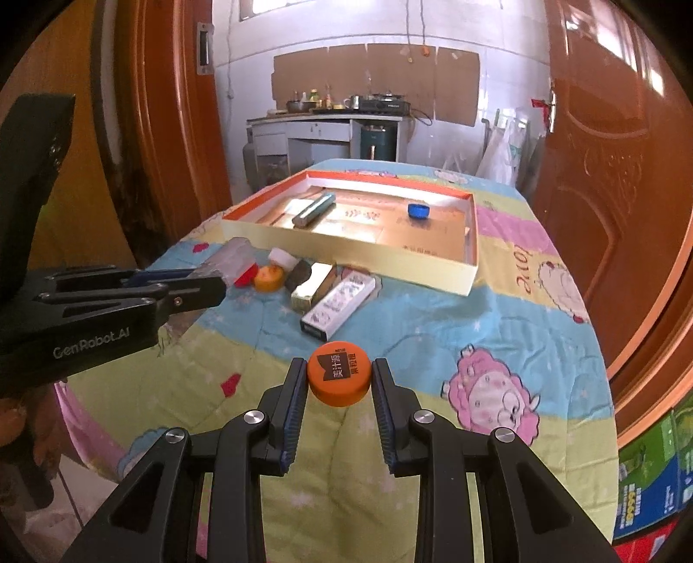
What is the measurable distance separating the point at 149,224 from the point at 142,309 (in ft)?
0.991

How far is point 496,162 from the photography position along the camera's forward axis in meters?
1.158

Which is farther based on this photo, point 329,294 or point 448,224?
point 448,224

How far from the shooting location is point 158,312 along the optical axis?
0.095m

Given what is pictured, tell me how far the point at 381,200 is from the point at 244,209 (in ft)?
0.699

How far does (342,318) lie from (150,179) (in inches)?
13.03

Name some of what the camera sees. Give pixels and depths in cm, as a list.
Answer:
- orange cap (339, 379): 11.3 cm

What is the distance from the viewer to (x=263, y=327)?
214mm

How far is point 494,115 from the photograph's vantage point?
1471mm

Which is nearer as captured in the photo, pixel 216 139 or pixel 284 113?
pixel 216 139

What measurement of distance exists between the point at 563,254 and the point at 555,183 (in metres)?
0.287

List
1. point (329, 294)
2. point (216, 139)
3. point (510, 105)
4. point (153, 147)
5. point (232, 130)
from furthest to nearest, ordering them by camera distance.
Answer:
point (232, 130), point (510, 105), point (216, 139), point (153, 147), point (329, 294)

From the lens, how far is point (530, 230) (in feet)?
1.174

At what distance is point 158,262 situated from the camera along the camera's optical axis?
0.974 feet

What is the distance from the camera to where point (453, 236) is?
12.16 inches

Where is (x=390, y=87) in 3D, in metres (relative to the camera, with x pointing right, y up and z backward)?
(0.390, 1.670, -1.625)

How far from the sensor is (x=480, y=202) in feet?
1.432

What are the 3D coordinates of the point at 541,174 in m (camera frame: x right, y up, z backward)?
(0.825, 0.506, -0.789)
